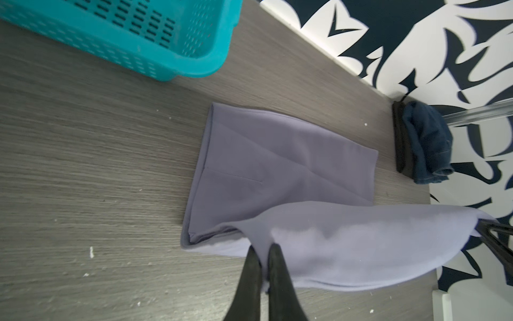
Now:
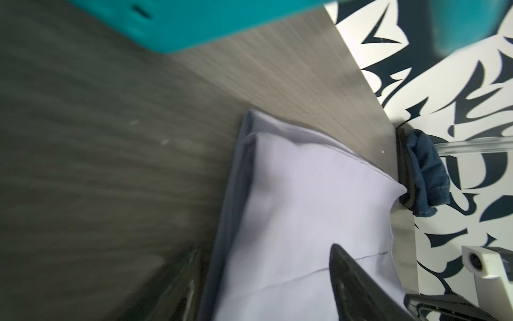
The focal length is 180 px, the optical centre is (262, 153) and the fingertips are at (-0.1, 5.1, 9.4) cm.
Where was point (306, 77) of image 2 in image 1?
[260, 75]
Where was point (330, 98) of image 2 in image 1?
[287, 86]
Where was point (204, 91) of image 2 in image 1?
[177, 95]
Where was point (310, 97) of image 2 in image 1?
[265, 88]
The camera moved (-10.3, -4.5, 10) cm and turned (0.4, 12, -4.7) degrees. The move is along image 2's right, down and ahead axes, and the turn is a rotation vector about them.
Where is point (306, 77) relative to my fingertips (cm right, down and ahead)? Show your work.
Same point in image 1: (260, 75)
Lens distortion: small
Without the rotation = (260, 75) rotated by (-0.4, -12, 4.7) degrees = (228, 73)
Parallax in x = 228 - 306 = -78 px
Pixels from centre = 228 - 262 = -34 px
Depth = (focal length · move right - pixels from centre · move ahead) / parallax = (180 · (-10.3) - (-34) · 10) / (-78) = (-1854 - (-340)) / (-78) = -1514 / (-78) = 19.4 cm
Right of the camera ≈ 4.7 cm
Down from the camera ≈ -7.7 cm
Offset = (right, down, depth) - fingertips = (4.7, -7.7, 19.4) - (-0.1, 5.1, 9.4) = (4.8, -12.8, 10.0) cm
Is that point where the fingertips would close? no
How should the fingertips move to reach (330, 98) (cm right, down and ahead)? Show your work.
Same point in image 1: (287, 86)
Lens distortion: small
Without the rotation = (287, 86) rotated by (-0.4, -12, 4.7) degrees = (254, 89)
Parallax in x = 254 - 330 = -76 px
Pixels from centre = 254 - 262 = -8 px
Depth = (focal length · move right - pixels from centre · move ahead) / parallax = (180 · (-10.3) - (-8) · 10) / (-76) = (-1854 - (-80)) / (-76) = -1774 / (-76) = 23.3 cm
Right of the camera ≈ 8.7 cm
Down from the camera ≈ -6.6 cm
Offset = (right, down, depth) - fingertips = (8.7, -6.6, 23.3) - (-0.1, 5.1, 9.4) = (8.8, -11.7, 13.9) cm
Is that point where the fingertips would close? no
